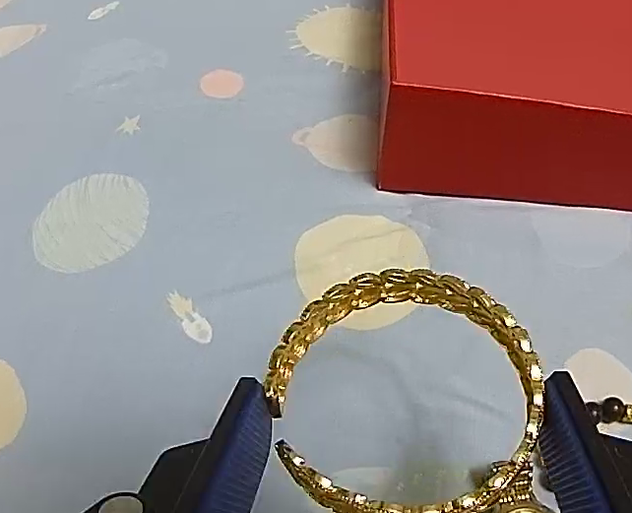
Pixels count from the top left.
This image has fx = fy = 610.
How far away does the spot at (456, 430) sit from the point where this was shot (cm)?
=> 17 centimetres
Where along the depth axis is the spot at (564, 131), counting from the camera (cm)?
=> 20 centimetres
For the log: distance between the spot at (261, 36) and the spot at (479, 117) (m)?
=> 0.14 metres
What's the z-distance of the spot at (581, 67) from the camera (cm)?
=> 29 centimetres
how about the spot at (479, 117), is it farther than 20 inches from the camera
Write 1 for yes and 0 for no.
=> 0
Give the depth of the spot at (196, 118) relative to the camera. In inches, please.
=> 10 inches
